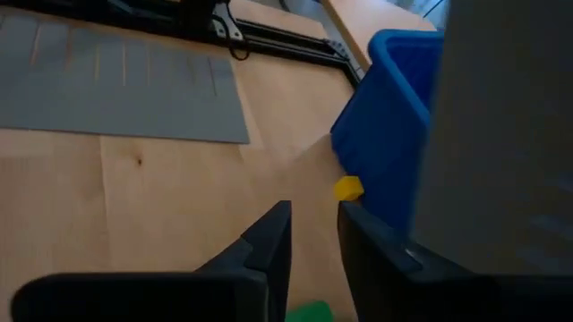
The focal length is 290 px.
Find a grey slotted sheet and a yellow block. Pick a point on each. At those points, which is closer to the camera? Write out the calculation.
Grey slotted sheet: at (90, 81), depth ≈ 37.1 cm
Yellow block: at (349, 190), depth ≈ 45.6 cm
Compare the depths: 37.1 < 45.6
Closer: grey slotted sheet
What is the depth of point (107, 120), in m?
0.35
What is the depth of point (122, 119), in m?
0.36
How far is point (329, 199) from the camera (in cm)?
46.3
